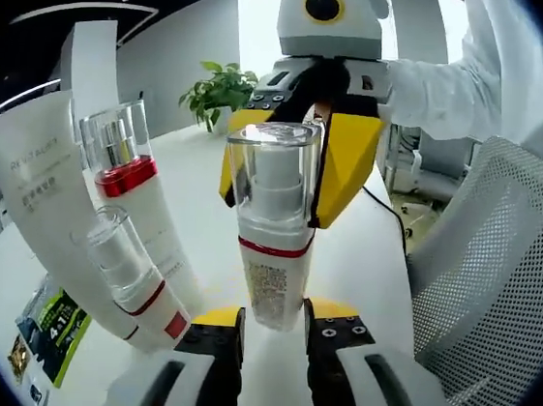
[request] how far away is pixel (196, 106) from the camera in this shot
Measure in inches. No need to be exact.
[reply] 32 inches
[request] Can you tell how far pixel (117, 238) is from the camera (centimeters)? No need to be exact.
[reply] 6 centimeters
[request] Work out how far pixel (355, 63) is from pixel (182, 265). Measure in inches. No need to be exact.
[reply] 8 inches
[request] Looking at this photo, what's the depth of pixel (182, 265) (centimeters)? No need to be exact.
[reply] 14 centimeters
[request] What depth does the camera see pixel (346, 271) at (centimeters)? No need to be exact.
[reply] 19 centimeters
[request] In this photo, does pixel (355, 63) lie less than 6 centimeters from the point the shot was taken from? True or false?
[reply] false
